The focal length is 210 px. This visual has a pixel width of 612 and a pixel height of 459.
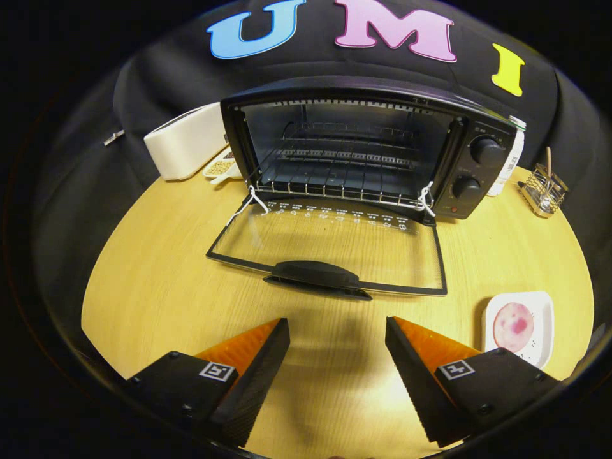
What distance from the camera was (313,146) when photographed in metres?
0.357

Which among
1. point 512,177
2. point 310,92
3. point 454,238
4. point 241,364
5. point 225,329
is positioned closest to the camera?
point 241,364

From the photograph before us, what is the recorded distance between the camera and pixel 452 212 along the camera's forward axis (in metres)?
0.240

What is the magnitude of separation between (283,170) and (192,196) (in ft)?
0.714

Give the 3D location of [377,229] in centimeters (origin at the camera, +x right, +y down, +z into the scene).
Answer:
(9.6, -0.1, 27.1)

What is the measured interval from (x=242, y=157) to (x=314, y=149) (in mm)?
146

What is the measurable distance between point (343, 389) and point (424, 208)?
24.7 cm

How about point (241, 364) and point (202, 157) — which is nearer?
point (241, 364)

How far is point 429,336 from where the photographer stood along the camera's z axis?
9.3 centimetres

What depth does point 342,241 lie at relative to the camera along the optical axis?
0.870ft

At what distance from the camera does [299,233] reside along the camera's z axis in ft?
0.938

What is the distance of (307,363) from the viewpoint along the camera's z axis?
0.171m

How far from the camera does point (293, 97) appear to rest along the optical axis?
16.8 centimetres

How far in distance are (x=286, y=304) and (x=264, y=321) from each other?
35 mm

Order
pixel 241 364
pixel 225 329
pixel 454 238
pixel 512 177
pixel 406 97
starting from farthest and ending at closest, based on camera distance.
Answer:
pixel 512 177 > pixel 454 238 > pixel 225 329 > pixel 406 97 > pixel 241 364

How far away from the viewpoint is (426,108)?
0.138m

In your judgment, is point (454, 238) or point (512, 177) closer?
point (454, 238)

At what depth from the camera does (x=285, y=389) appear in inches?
5.97

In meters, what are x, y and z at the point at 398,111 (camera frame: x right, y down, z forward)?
(0.156, -0.253, 0.299)

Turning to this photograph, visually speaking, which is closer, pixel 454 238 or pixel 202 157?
pixel 454 238

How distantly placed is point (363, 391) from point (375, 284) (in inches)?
5.18

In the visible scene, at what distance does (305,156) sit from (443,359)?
1.210 feet

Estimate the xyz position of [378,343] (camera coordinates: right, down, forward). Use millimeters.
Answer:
(69, 134, 173)
